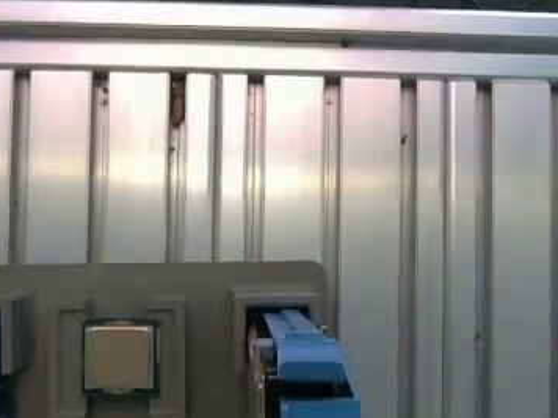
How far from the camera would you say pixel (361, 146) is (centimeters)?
32.5 cm
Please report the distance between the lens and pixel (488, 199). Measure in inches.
13.0 in
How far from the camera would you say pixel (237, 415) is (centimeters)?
30.1 cm
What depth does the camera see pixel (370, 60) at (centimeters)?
32.8 cm
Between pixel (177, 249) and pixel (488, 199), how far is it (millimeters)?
164 mm
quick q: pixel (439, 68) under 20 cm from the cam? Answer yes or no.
no
